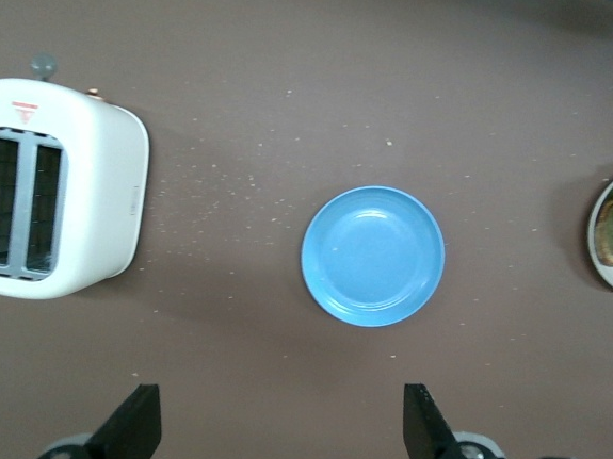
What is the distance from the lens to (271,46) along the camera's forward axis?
0.560 m

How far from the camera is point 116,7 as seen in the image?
549 millimetres

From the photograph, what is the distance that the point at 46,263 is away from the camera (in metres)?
0.435

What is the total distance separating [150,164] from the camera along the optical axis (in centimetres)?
57.1

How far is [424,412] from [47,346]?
63.3 centimetres

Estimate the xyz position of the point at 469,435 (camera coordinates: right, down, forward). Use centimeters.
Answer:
(23.7, 29.9, 58.9)

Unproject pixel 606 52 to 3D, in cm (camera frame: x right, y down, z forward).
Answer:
(42.2, -24.9, 57.8)

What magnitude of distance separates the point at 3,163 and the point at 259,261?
317 mm

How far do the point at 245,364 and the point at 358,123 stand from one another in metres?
0.385

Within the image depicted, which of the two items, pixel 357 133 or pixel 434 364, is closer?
pixel 357 133

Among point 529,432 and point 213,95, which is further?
point 529,432

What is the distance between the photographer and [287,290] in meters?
0.597

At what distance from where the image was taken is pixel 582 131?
58.8 centimetres

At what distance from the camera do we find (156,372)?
1.977ft

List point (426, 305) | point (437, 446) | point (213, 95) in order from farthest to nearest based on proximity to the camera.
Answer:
point (426, 305)
point (213, 95)
point (437, 446)

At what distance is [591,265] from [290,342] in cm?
46.3

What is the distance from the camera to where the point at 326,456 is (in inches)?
24.66

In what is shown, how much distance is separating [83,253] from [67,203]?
0.177 ft

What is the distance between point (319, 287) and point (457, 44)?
1.273 feet

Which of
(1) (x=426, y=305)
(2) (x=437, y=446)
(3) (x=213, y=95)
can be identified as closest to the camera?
(2) (x=437, y=446)

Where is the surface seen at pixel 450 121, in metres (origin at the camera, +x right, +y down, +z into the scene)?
(0.202, -0.151, 0.580)

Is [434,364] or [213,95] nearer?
[213,95]

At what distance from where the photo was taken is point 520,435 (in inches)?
24.95
